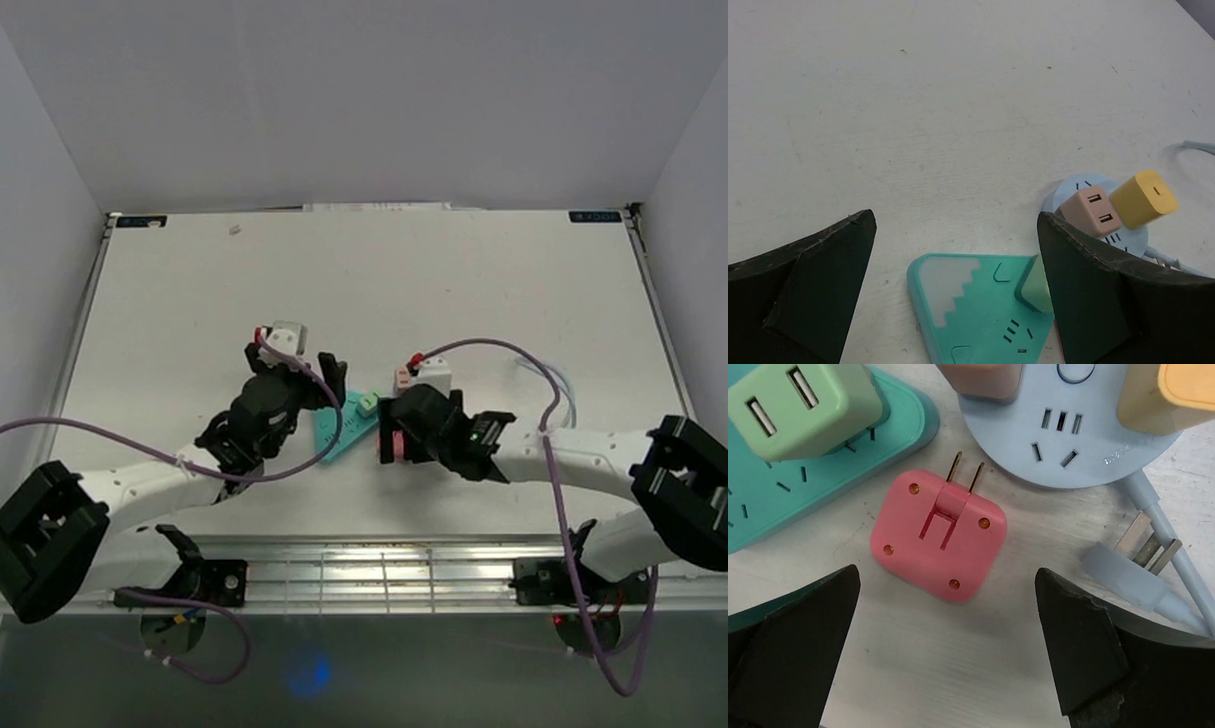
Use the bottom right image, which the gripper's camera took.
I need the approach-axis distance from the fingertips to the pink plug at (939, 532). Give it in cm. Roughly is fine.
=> roughly 2 centimeters
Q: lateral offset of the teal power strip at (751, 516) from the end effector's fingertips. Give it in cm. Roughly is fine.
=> left by 10 centimeters
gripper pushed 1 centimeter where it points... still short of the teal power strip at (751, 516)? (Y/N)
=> Y
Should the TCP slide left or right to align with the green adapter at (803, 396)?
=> left
